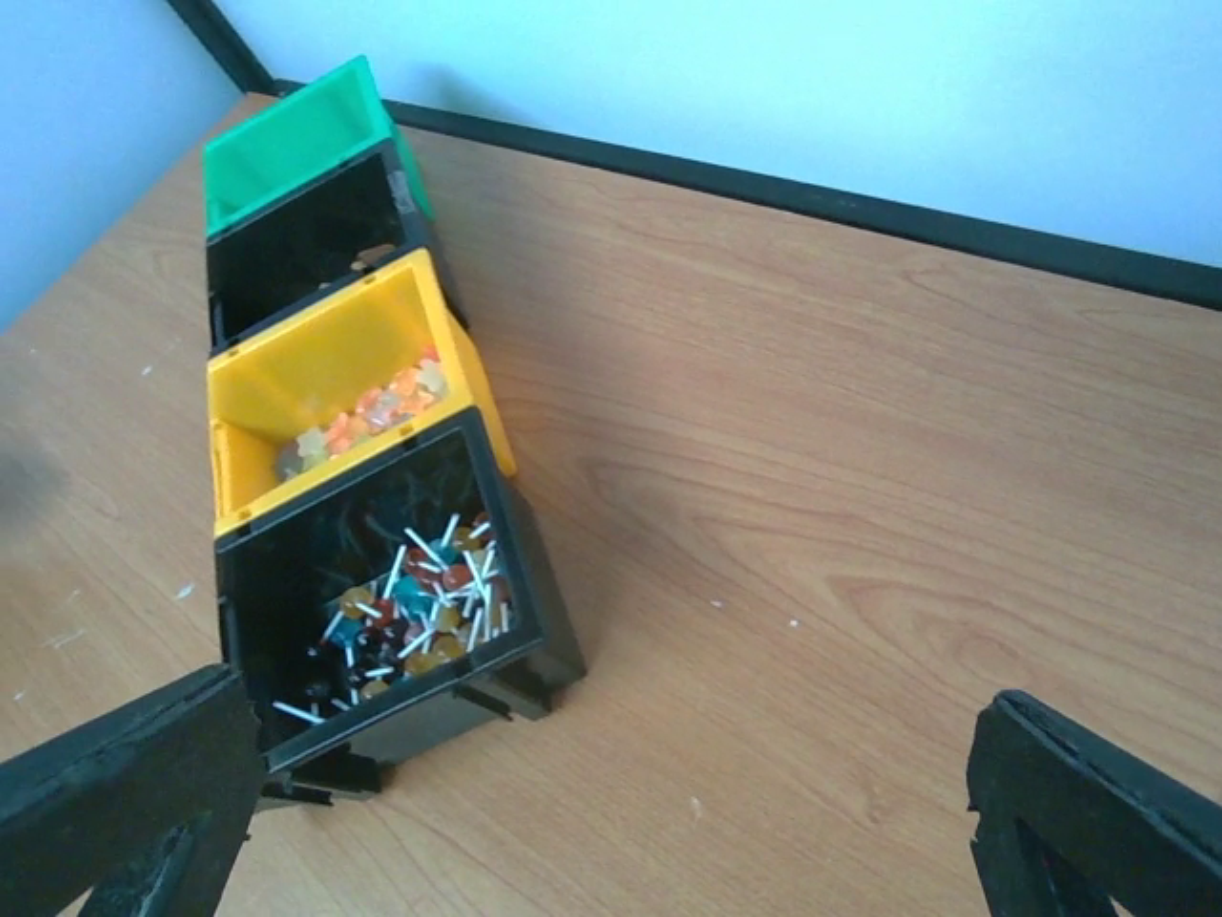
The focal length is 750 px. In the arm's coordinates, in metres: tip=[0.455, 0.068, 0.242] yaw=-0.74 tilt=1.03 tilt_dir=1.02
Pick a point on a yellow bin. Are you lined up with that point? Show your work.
Yellow bin: pixel (287, 381)
Spot straight below the gripper: (804, 852)
Gap right in the picture ≈ -0.263 m
Gap up in the picture ≈ 0.242 m
Picture right, in the arm's axes = (cos(yaw), sin(yaw)) = (cos(-0.74), sin(-0.74)) = (0.738, -0.674)
Picture up, in the arm's axes = (-sin(yaw), cos(yaw)) = (0.674, 0.738)
Move = gap right * picture right + gap up * picture up = -0.263 * (0.738, -0.674) + 0.242 * (0.674, 0.738) = (-0.031, 0.356) m
Target = tip + move = (0.455, 0.068) + (-0.031, 0.356) = (0.424, 0.424) m
Distance to move = sqrt((-0.031)^2 + 0.356^2) = 0.357 m
Lined up (within 0.02 m)? 0.357 >= 0.02, so no
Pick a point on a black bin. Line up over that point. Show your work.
Black bin: pixel (287, 564)
Spot straight below the gripper: (804, 852)
Gap right in the picture ≈ -0.230 m
Gap up in the picture ≈ 0.124 m
Picture right, in the arm's axes = (cos(yaw), sin(yaw)) = (cos(-0.74), sin(-0.74)) = (0.738, -0.674)
Picture up, in the arm's axes = (-sin(yaw), cos(yaw)) = (0.674, 0.738)
Move = gap right * picture right + gap up * picture up = -0.230 * (0.738, -0.674) + 0.124 * (0.674, 0.738) = (-0.086, 0.247) m
Target = tip + move = (0.455, 0.068) + (-0.086, 0.247) = (0.369, 0.315) m
Distance to move = sqrt((-0.086)^2 + 0.247^2) = 0.262 m
Lined up before the move (within 0.02 m)? 0.262 >= 0.02, so no
